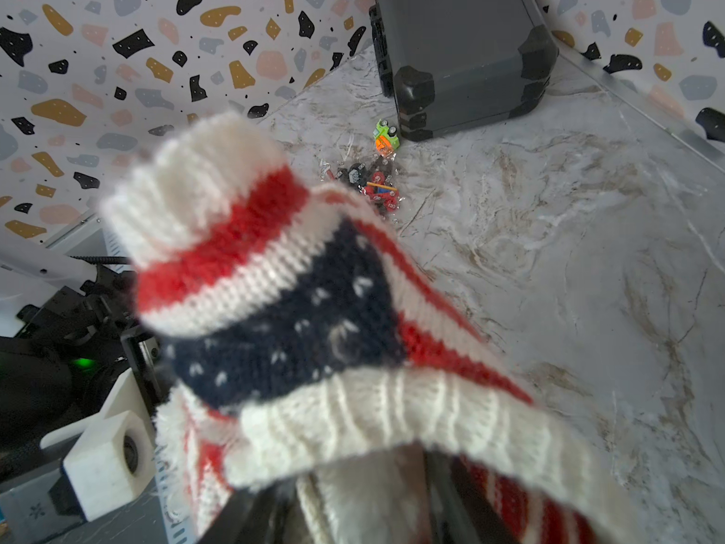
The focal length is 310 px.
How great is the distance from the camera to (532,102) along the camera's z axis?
1.505 ft

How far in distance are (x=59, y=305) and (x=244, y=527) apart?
319mm

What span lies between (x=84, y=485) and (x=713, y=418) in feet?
1.718

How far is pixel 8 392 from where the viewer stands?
0.612 feet

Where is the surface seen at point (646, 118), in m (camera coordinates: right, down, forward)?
(0.403, -0.205, 0.450)

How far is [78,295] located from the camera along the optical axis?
294 mm

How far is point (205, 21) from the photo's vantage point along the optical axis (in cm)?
50.6

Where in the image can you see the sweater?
(304, 292)

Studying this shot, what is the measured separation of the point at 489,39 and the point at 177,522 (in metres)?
0.723

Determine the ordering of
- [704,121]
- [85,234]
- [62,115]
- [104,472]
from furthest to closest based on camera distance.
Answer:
[85,234] → [62,115] → [704,121] → [104,472]

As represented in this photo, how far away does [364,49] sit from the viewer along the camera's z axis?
0.666 meters

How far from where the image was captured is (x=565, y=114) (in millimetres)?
473

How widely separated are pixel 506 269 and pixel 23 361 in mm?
472

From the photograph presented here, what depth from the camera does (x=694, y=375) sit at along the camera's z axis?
343 mm

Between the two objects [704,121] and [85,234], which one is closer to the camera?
[704,121]

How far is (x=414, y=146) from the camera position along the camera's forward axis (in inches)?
20.10

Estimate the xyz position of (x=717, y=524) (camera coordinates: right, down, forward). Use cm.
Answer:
(33.7, 22.4, 30.4)

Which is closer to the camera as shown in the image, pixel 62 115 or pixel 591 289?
pixel 591 289
